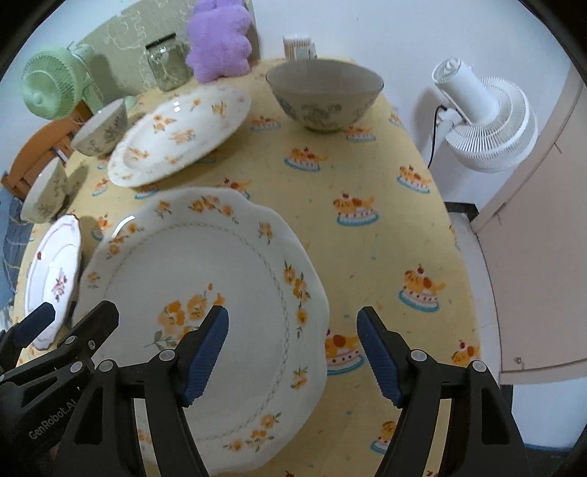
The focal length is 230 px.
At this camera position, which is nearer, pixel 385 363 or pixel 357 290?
pixel 385 363

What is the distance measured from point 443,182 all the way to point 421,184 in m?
0.855

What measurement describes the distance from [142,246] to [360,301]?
0.185 m

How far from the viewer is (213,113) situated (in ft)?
0.852

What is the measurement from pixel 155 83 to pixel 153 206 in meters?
0.534

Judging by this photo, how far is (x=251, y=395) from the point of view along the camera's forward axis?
12.4cm

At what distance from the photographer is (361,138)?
23.2cm

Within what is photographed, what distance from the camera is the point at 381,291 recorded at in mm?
158

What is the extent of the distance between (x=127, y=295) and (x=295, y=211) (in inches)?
6.53

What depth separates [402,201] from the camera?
191 millimetres

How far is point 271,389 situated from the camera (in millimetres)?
123

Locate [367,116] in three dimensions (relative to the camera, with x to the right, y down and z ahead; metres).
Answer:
(0.102, -0.183, 0.254)

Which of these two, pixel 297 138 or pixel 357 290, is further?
pixel 297 138

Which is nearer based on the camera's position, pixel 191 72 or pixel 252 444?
pixel 252 444

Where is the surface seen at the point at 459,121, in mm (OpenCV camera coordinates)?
(395, -306, 353)

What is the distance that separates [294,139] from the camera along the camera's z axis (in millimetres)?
235

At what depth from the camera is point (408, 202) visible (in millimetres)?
190

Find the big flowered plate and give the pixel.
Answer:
[202,310]
